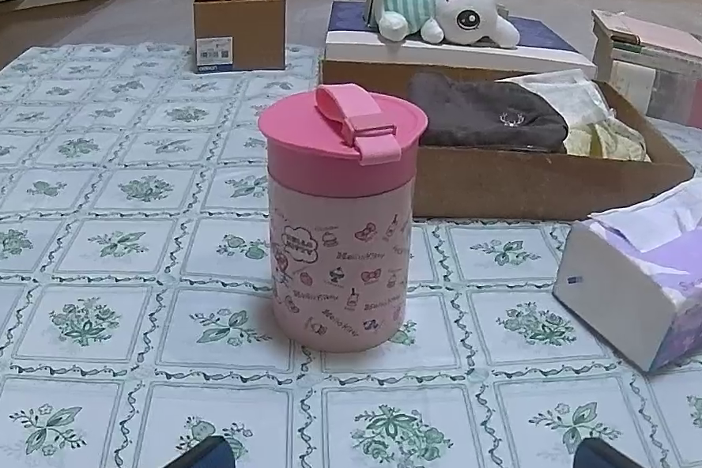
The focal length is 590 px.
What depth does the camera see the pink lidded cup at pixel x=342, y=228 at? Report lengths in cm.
30.2 centimeters
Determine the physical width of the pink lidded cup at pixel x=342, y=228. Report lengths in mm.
79 millimeters
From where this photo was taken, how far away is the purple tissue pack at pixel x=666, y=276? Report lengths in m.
0.325 meters
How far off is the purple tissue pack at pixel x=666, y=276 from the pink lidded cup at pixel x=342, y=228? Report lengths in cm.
18.9 centimeters
